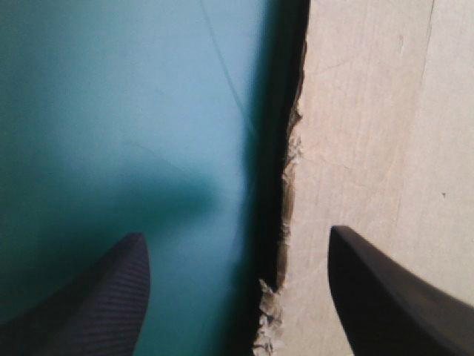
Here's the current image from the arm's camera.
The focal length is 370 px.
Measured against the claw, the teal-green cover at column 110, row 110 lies left.
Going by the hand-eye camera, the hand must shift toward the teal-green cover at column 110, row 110 up.
